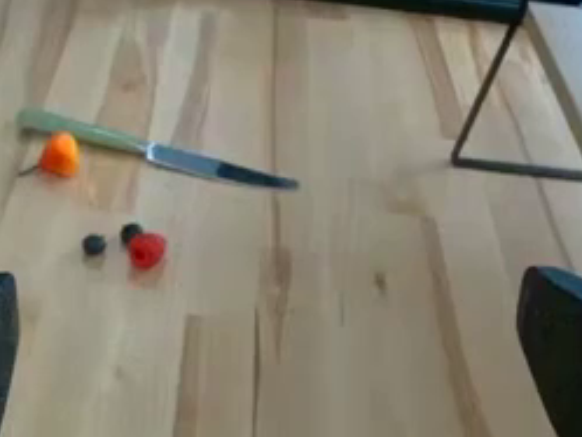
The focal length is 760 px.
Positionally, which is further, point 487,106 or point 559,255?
point 487,106

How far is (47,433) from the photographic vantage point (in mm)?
400

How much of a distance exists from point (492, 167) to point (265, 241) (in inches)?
8.30

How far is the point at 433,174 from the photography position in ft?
1.99

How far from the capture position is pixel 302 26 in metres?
0.73

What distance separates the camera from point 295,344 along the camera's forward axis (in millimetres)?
471

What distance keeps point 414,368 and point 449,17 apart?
44.1cm

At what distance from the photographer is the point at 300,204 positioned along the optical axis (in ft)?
1.83

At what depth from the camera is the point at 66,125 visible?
0.56 m

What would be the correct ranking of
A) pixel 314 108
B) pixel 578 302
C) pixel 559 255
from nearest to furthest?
pixel 578 302 → pixel 559 255 → pixel 314 108

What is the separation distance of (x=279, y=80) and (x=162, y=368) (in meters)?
0.31

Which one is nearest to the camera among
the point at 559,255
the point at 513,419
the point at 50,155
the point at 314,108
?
the point at 513,419

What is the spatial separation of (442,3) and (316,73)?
18.9cm

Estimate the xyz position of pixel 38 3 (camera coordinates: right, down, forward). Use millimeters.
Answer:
(-237, -202, 686)

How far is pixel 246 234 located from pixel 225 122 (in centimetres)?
12.2

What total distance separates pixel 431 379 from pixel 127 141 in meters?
0.27

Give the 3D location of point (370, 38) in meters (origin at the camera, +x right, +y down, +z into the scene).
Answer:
(0.075, -0.174, 0.736)

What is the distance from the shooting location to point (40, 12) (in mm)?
678

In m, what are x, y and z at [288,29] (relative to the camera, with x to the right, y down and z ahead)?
(-0.004, -0.181, 0.723)

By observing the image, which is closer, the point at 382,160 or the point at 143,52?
the point at 382,160

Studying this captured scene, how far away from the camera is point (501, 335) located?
0.51 m

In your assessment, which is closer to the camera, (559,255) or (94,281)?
(94,281)

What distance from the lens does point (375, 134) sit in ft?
2.07
